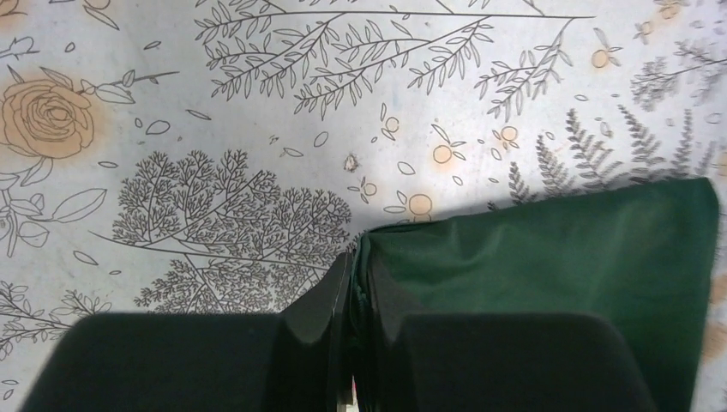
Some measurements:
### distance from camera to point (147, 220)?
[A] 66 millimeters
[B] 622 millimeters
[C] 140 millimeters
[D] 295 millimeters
C

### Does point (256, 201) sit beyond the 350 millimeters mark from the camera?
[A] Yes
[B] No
B

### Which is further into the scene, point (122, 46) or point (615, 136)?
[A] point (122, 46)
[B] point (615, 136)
B

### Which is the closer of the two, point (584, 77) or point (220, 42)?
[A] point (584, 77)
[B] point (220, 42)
B

